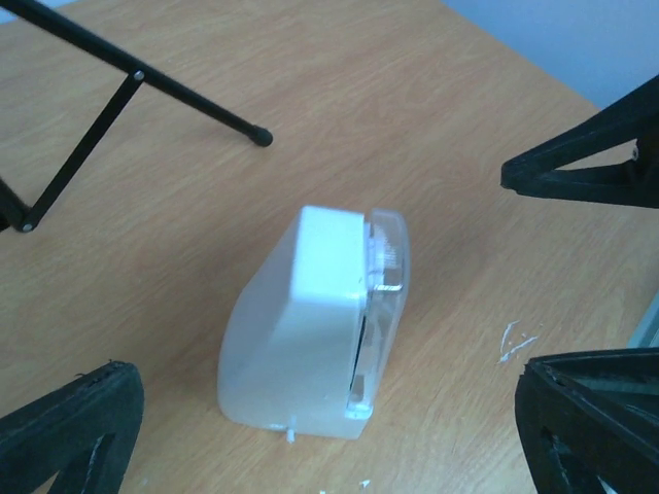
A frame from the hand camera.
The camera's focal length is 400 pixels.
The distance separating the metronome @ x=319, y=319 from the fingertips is 51 millimetres.
